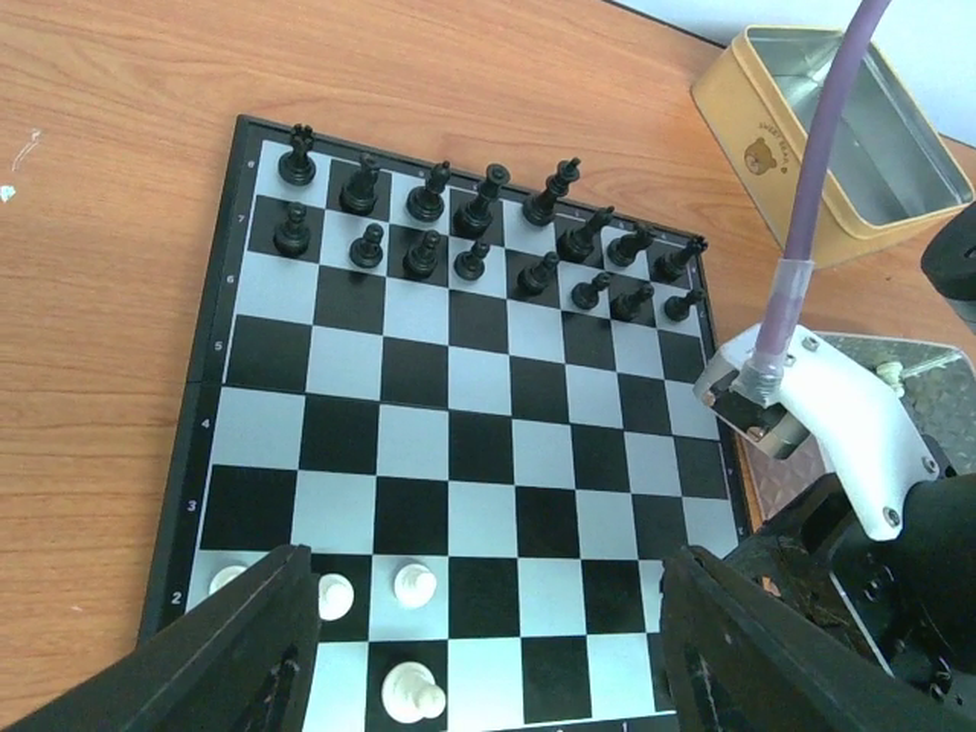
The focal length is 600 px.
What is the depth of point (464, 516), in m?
0.255
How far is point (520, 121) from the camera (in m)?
0.389
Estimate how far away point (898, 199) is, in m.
0.533
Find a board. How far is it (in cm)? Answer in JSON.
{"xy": [377, 418], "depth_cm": 25.7}
